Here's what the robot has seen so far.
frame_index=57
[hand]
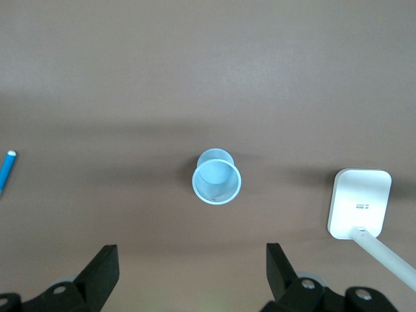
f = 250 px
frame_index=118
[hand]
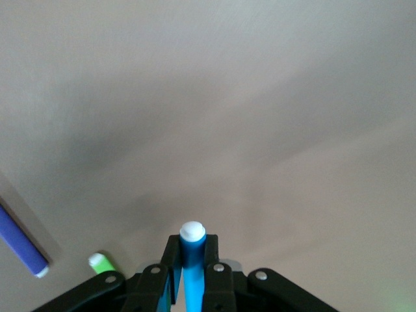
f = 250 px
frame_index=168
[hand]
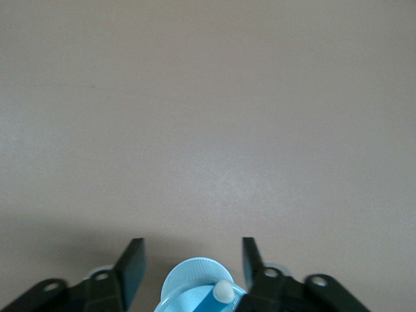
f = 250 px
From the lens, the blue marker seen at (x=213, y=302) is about 15.6 cm away.
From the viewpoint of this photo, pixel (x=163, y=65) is 31.9 cm away.
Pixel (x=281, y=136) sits 31.3 cm from the camera.
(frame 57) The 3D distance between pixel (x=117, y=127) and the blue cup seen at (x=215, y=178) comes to 23.7 cm.
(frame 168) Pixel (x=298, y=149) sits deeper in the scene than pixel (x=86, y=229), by 4.4 cm.
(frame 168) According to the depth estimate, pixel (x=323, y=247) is 28.6 cm from the camera.
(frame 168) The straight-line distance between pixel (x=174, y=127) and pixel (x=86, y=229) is 14.8 cm.
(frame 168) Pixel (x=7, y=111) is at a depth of 28.6 cm.
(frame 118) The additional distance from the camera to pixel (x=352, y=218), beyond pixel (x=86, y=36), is 9.0 cm.
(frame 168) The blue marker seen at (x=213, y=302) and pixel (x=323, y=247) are 18.3 cm apart.
